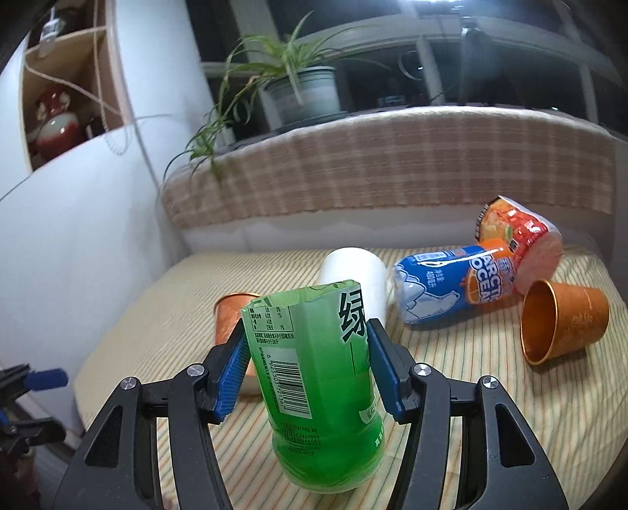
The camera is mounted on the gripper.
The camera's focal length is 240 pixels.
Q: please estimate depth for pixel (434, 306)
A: around 19cm
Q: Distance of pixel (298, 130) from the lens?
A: around 33cm
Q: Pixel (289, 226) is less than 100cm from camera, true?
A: yes
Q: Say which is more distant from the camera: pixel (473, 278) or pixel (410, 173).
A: pixel (410, 173)
